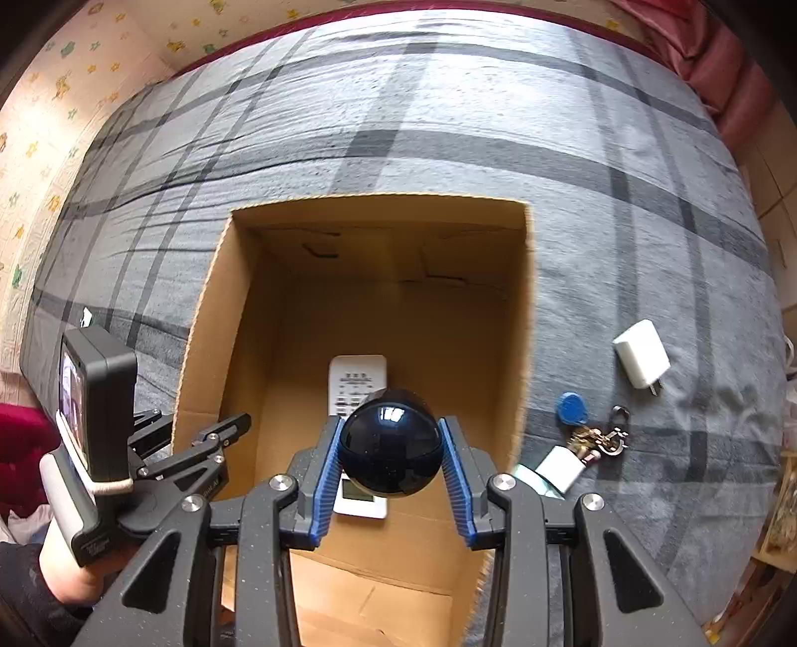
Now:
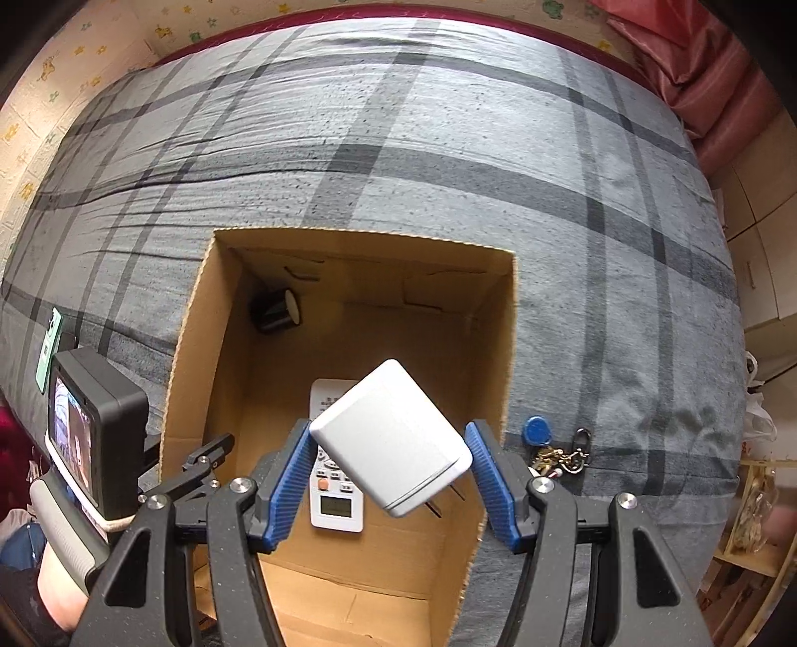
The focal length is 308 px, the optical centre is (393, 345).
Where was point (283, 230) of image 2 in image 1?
[296, 202]
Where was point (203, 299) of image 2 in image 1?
[220, 276]
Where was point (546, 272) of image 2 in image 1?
[573, 241]
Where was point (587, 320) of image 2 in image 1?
[618, 291]
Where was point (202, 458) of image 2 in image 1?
[212, 435]
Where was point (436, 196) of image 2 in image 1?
[454, 172]
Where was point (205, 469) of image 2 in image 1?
[213, 446]
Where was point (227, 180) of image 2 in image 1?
[249, 174]
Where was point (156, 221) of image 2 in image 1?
[182, 218]
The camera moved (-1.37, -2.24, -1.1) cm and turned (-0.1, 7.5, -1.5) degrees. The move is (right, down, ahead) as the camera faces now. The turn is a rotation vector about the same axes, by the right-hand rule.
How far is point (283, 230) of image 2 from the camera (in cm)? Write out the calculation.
Same point in image 1: (296, 202)
Lens distortion: too large to triangulate
Depth ≈ 18.6 cm
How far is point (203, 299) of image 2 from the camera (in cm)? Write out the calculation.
Same point in image 1: (220, 276)
Lens distortion: too large to triangulate
Depth ≈ 19.1 cm
